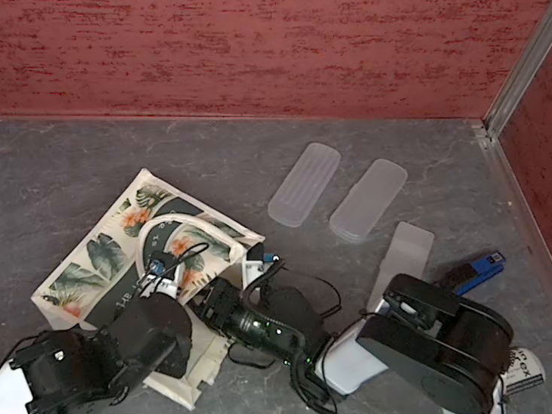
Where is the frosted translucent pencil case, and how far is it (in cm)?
(361, 210), 107.6 cm
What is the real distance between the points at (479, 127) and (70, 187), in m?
0.928
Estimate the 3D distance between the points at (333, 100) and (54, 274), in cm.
71.8
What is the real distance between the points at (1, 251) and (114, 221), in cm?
26.1
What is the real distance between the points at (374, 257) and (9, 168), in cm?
76.0
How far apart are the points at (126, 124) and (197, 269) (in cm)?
54.1
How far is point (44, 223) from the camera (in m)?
1.061
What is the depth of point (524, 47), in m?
1.110
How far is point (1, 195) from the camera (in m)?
1.099
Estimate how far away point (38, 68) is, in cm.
115.7
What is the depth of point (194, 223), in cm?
84.7
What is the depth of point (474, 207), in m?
1.094
